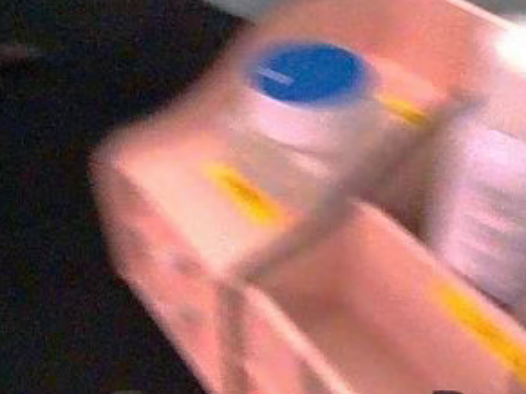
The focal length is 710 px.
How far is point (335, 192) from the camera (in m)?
0.301
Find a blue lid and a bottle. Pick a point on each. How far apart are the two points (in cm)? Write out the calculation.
Blue lid: at (300, 71), depth ≈ 30.0 cm
Bottle: at (514, 156), depth ≈ 22.2 cm
Difference across the image ≈ 7.3 cm
Depth difference = 30.0 − 22.2 = 7.8 cm
Distance = √(difference across the image² + depth difference²) = √(7.3² + 7.8²) = 10.7 cm
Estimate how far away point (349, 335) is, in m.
0.315
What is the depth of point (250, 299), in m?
0.274
